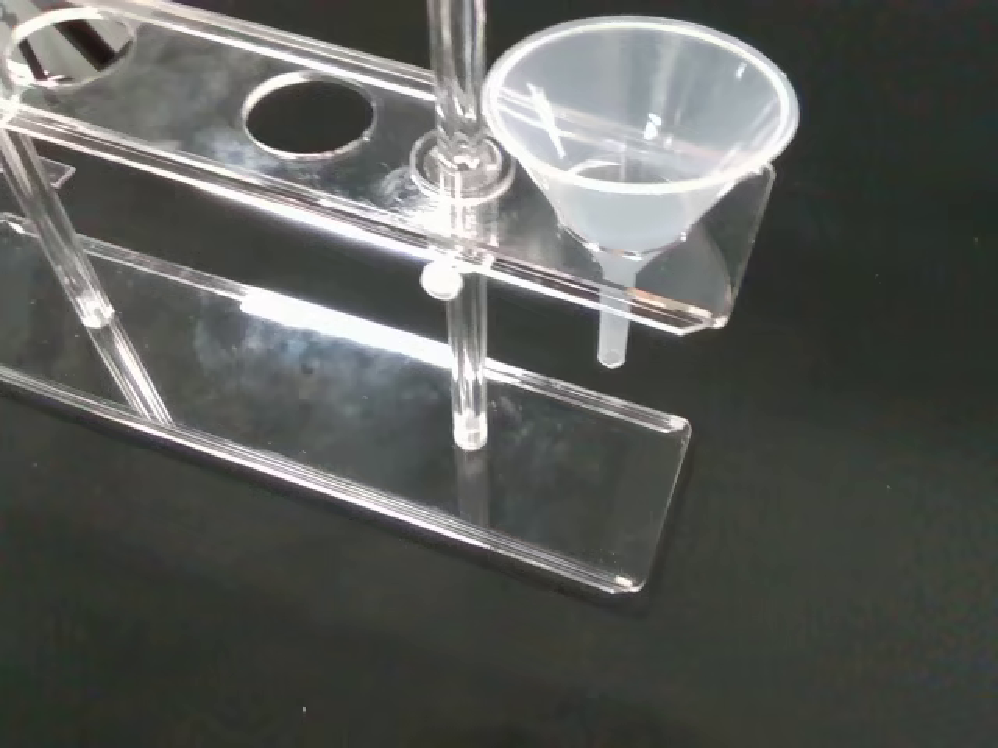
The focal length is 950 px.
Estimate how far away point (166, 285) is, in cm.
52.2
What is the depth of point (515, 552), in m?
0.429
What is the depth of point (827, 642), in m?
0.406
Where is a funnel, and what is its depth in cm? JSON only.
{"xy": [635, 117], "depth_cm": 30.3}
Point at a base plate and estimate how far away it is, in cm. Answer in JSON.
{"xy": [320, 398], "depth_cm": 47.8}
